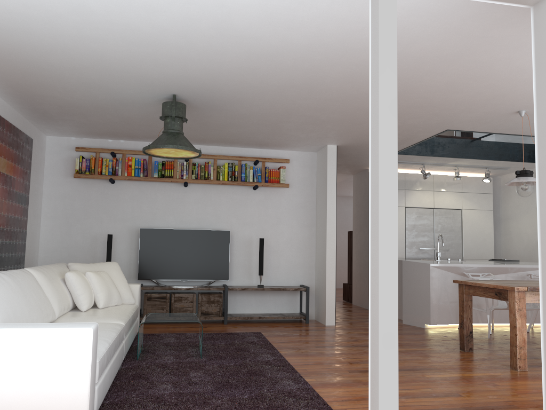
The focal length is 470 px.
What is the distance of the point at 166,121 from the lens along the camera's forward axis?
4.64 metres

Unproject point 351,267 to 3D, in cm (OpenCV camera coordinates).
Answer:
(155, 124, 939)

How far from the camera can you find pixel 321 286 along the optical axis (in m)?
6.73

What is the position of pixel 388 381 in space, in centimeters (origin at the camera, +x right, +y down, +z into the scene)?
(48, 73, 196)

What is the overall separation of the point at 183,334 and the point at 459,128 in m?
4.07

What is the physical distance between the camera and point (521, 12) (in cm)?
291

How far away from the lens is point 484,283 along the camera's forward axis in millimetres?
4598

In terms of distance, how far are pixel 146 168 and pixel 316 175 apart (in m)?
2.49

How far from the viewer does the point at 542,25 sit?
90.2 inches

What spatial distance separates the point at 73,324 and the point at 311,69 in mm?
2631

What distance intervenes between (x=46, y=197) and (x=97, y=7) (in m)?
4.16

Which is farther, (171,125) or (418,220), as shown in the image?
(418,220)

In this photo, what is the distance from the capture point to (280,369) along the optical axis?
3.99 metres

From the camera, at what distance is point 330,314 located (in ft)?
21.3

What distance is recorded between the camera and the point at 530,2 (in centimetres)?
232

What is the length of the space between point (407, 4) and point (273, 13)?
2.69 feet

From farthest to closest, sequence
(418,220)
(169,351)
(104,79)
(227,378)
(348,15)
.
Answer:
1. (418,220)
2. (169,351)
3. (104,79)
4. (227,378)
5. (348,15)

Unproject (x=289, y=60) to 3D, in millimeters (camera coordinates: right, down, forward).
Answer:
(128, -1140, 3722)

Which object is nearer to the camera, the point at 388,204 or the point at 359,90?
the point at 388,204

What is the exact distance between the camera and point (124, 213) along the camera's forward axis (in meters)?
6.61

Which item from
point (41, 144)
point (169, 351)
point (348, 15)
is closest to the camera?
point (348, 15)

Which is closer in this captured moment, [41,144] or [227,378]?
[227,378]

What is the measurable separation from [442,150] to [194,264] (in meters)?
4.16
